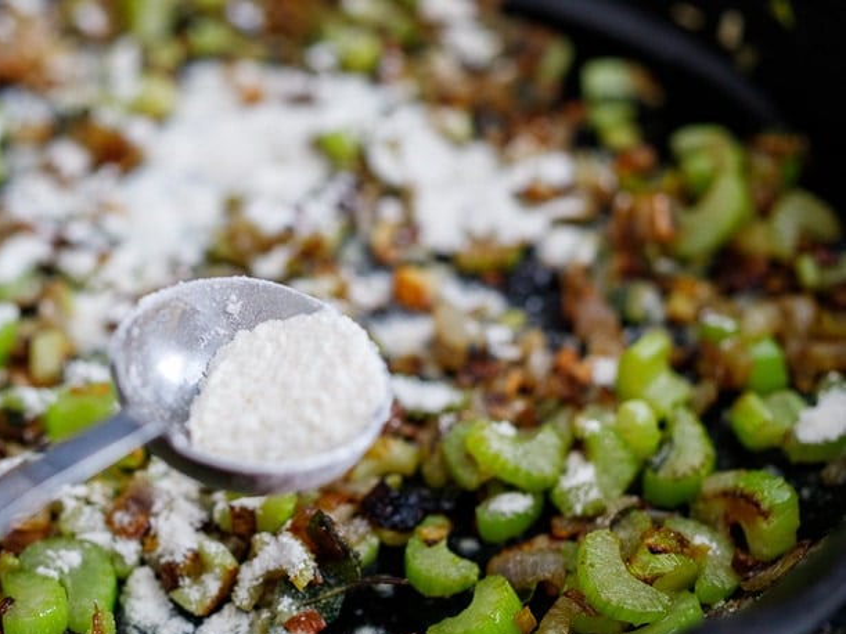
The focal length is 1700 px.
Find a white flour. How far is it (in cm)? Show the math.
Pixel: (288, 389)
Edges: (189, 428), (378, 356)
Apparent span = √((378 - 189)² + (428 - 356)²) = 202 px
True span ≈ 3.3 cm
Depth = focal length × true span / apparent span = 1700 × 3.3 / 202 = 27.8 cm
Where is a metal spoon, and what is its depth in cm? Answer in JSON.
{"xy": [146, 418], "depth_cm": 26.8}
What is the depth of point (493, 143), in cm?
39.3
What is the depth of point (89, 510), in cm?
30.1
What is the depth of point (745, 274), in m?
0.36
